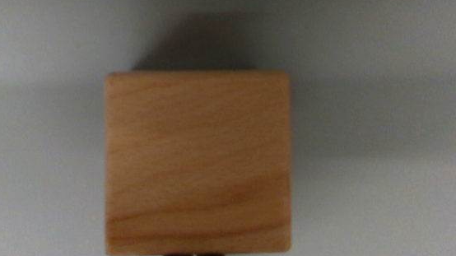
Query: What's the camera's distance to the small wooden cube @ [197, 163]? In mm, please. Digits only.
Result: 117
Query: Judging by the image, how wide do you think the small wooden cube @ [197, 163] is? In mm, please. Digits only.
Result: 43
